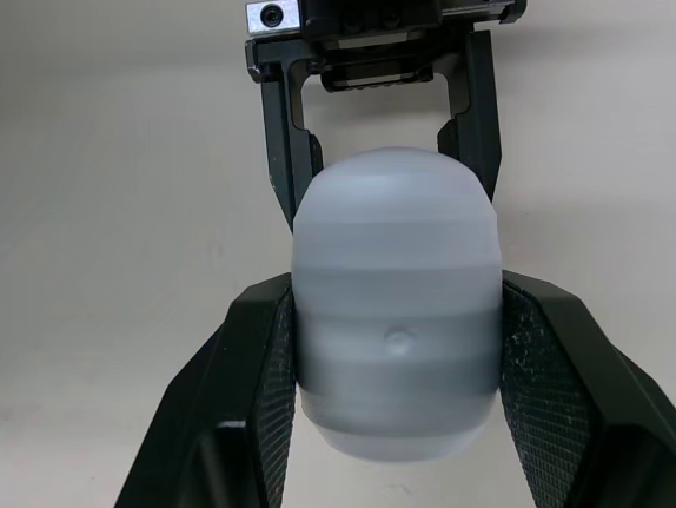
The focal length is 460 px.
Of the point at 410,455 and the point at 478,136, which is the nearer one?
the point at 410,455

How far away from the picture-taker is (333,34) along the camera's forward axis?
0.391 ft

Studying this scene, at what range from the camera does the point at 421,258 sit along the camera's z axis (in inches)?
3.10

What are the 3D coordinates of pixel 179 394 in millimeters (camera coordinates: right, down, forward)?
(-22, 19, 64)

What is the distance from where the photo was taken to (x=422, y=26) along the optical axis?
118 mm

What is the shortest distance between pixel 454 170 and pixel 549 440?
0.160ft

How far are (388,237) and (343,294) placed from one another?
0.042 ft

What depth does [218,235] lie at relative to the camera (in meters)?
0.182

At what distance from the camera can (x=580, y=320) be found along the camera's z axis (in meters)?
0.069

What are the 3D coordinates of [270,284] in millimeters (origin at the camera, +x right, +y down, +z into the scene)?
(-13, 6, 89)

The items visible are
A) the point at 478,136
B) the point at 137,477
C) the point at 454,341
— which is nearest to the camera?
the point at 137,477

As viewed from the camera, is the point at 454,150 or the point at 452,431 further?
the point at 454,150

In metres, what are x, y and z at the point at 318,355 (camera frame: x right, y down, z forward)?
(-0.004, 0.019, 0.085)

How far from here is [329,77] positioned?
0.527ft

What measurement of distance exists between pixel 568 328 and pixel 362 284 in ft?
0.109

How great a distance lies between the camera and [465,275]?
8.0 cm

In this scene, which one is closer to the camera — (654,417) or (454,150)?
(654,417)

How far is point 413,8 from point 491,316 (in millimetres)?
80

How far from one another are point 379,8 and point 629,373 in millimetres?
99

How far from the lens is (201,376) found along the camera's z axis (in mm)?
65

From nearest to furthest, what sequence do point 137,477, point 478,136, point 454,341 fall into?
point 137,477, point 454,341, point 478,136

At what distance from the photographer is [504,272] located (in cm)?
9.2
